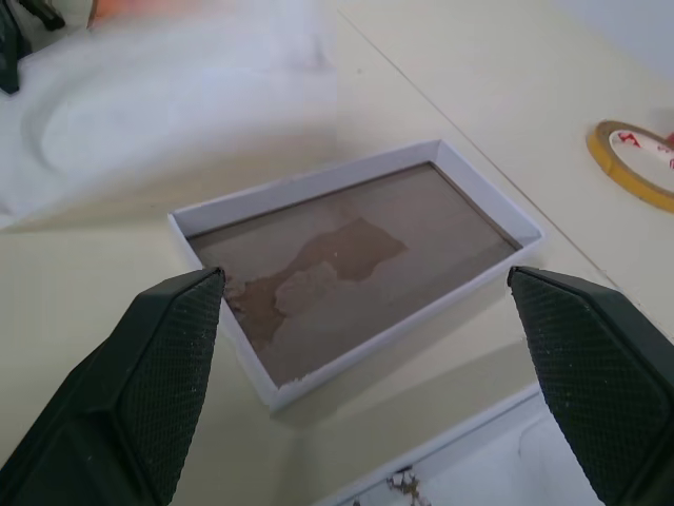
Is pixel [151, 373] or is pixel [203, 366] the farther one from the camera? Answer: Pixel [203, 366].
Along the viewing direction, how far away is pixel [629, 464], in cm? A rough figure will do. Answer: 6cm.
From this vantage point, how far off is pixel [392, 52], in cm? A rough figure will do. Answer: 39cm.
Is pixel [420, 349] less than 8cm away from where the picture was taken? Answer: No.
